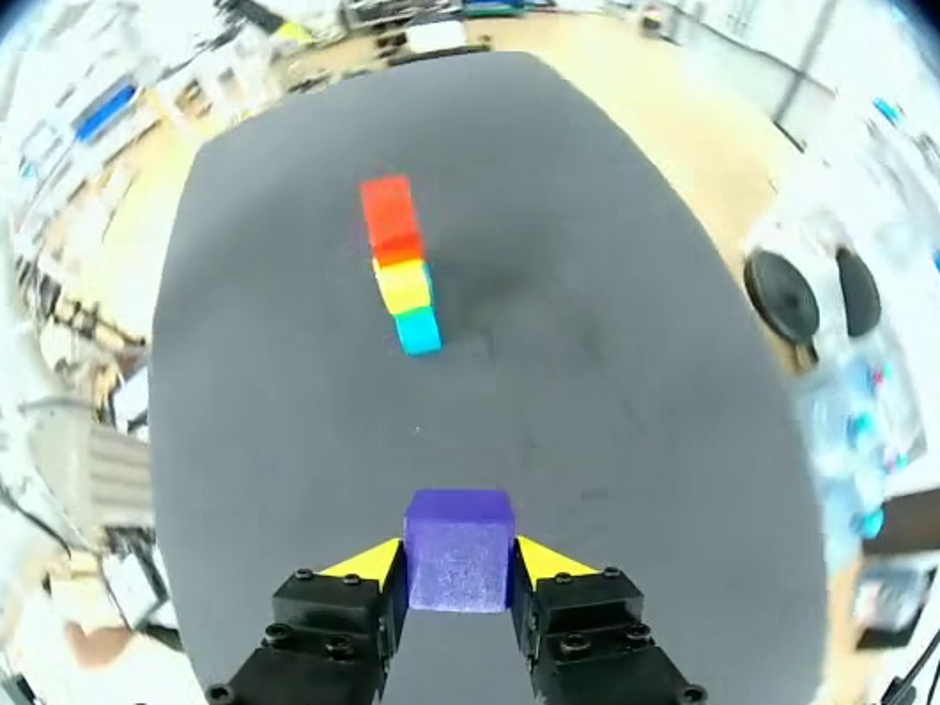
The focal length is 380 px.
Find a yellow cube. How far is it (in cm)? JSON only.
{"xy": [402, 282], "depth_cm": 23.2}
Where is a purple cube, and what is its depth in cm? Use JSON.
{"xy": [457, 526], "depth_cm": 9.0}
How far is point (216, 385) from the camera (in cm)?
31.2
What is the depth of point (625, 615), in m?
0.066
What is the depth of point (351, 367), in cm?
31.1
